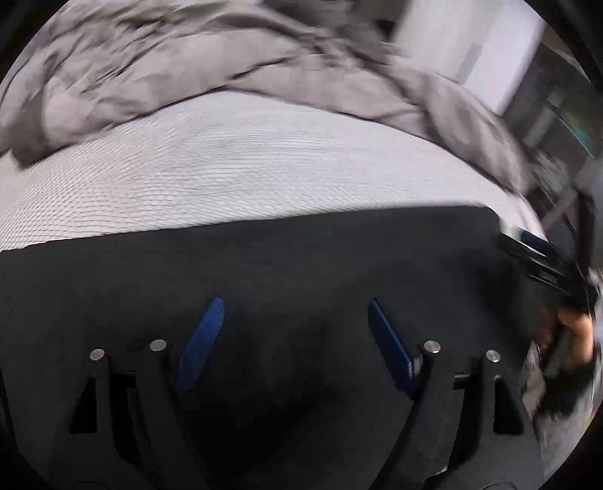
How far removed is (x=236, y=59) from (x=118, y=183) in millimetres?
380

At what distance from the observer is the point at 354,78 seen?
478 millimetres

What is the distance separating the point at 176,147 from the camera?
28.5 centimetres

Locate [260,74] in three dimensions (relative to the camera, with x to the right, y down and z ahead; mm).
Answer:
(-79, -381, 434)

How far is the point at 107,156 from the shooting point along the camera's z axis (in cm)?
24.0

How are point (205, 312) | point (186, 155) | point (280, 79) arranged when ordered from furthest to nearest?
point (280, 79), point (186, 155), point (205, 312)

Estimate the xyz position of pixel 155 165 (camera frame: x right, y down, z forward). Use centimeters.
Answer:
(-18.3, -9.6, 25.2)

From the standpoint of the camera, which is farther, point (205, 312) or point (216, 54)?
point (216, 54)

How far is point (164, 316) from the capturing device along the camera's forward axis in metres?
0.127

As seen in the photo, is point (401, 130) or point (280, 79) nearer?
point (280, 79)

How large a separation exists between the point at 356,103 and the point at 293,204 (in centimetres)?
40.3

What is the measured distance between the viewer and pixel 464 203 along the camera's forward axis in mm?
405

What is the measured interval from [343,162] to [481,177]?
0.567 meters

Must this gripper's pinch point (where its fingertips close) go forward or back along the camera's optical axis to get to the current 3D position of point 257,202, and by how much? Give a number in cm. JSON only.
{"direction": "forward", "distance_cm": 12.0}

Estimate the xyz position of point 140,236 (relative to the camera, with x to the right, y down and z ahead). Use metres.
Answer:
(-0.125, -0.001, 0.157)

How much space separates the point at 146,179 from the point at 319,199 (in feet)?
0.709

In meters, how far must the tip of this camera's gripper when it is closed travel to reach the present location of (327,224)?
0.103

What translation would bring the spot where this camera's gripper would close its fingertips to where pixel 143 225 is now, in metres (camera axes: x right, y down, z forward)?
(-0.151, -0.048, 0.064)

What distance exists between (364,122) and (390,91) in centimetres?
15.2

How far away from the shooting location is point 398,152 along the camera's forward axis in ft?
1.463

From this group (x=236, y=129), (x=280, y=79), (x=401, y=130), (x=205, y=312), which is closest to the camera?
(x=205, y=312)

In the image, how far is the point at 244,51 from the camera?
0.388 meters

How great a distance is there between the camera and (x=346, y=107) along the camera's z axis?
488 millimetres

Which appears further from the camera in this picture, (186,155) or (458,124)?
(458,124)

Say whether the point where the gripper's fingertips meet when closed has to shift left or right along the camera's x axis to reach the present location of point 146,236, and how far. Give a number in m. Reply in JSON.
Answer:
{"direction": "left", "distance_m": 0.120}

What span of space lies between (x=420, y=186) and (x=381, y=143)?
0.449 ft

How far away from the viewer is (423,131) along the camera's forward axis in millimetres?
568
